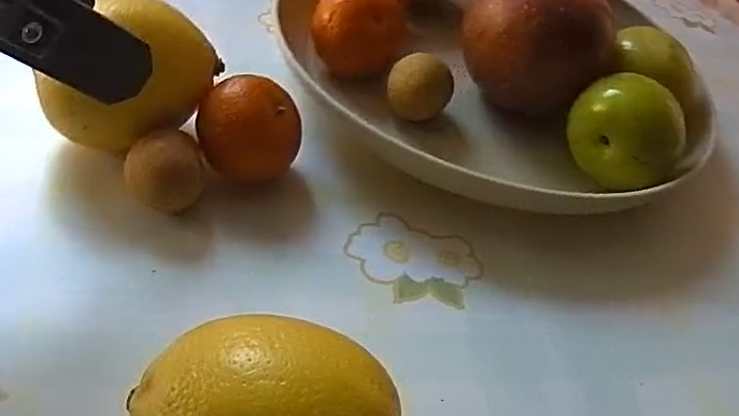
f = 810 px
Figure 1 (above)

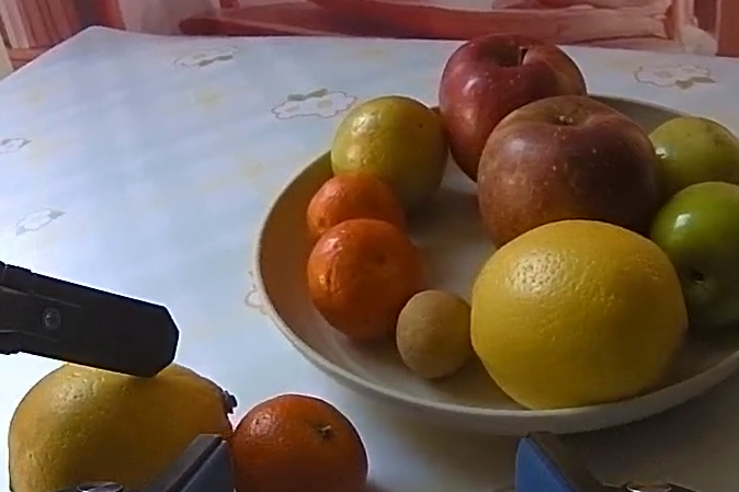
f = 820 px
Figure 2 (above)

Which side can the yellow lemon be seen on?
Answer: Right
